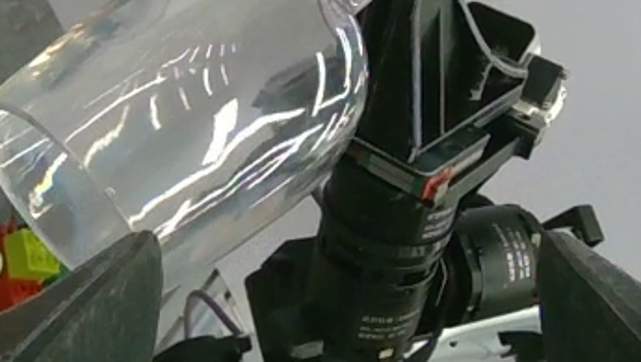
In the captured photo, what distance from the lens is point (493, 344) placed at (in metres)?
0.578

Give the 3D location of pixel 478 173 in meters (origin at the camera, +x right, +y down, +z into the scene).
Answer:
(0.064, -0.003, 0.320)

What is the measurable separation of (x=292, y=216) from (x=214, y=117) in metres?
0.711

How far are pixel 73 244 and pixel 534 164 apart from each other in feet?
2.311

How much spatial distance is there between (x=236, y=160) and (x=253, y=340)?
43.6 cm

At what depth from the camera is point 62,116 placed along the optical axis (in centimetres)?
17.2

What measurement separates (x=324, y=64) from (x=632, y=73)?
0.672 meters

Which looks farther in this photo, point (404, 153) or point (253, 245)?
point (253, 245)

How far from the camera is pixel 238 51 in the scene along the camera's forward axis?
0.600ft

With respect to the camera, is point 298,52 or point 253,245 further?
point 253,245

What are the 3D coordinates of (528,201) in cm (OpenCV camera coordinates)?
(22.3, 2.2, 84.9)

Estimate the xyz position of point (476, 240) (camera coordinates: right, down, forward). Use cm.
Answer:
(7.5, 2.8, 38.4)

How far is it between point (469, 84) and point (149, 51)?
6.58 inches

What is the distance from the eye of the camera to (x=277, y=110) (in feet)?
0.603

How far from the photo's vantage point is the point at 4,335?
98 mm

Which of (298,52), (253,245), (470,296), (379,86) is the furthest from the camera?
(253,245)

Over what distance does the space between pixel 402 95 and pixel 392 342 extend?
0.142 metres

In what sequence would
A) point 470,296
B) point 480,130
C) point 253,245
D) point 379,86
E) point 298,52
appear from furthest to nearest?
point 253,245 > point 470,296 > point 480,130 > point 379,86 > point 298,52

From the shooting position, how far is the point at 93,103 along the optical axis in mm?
174

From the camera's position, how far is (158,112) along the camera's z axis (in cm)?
17.6

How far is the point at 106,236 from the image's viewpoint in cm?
18.2

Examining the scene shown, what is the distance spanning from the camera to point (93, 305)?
0.109 m

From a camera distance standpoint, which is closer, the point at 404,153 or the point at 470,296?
the point at 404,153
